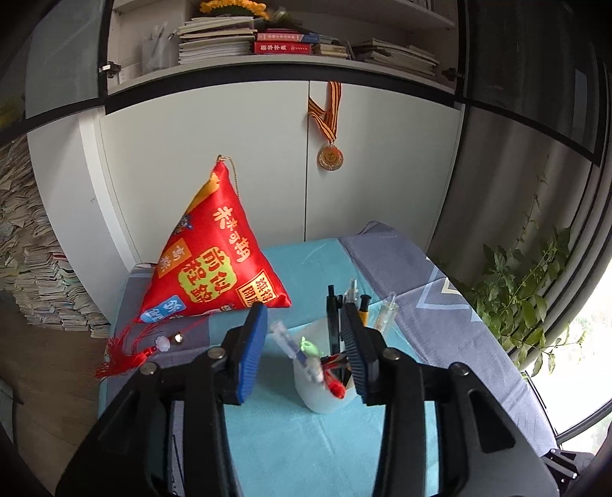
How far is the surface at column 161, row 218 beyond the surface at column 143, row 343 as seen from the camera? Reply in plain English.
11.2 inches more distance.
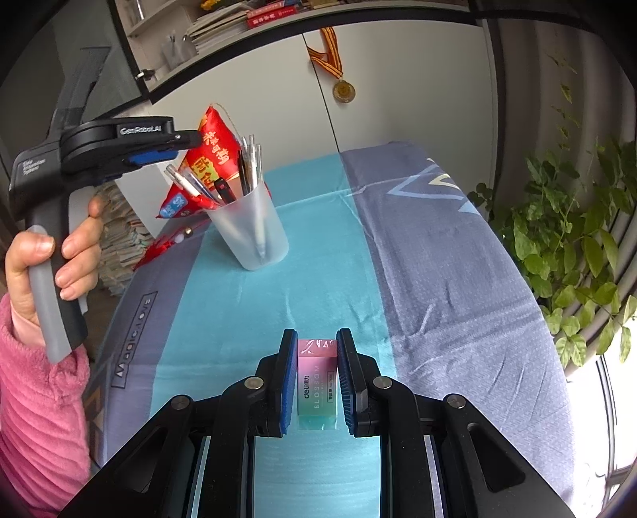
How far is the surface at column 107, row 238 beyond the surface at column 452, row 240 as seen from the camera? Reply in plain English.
28.5 inches more distance.
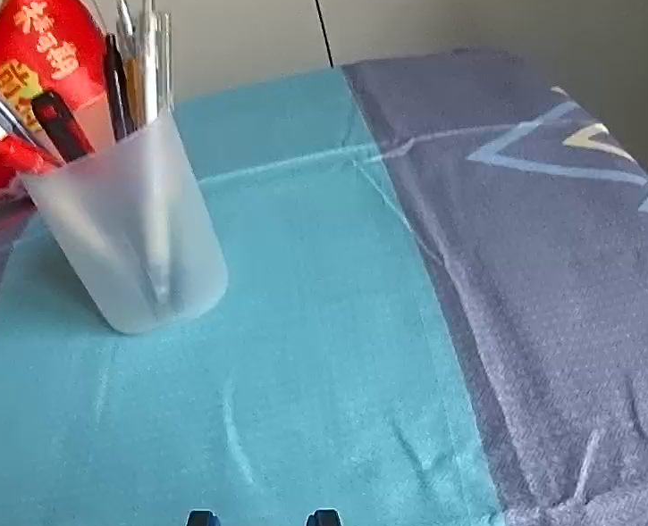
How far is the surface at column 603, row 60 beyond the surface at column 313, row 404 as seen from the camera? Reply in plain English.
18.2 inches more distance.
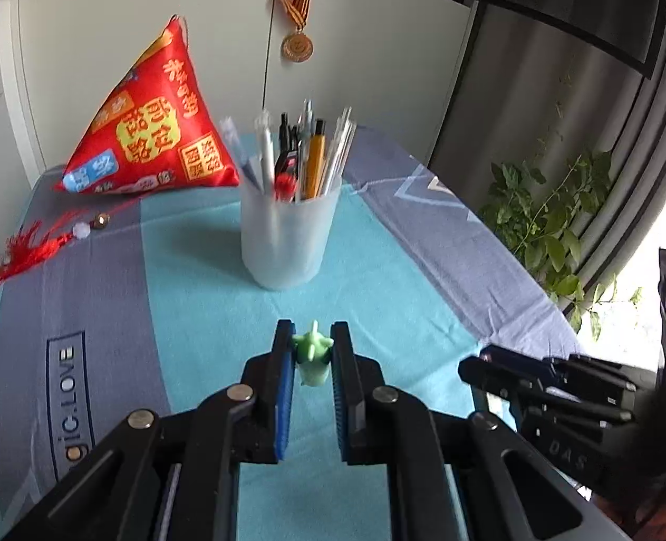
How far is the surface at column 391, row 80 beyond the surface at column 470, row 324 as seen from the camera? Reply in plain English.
16.2 inches more distance.
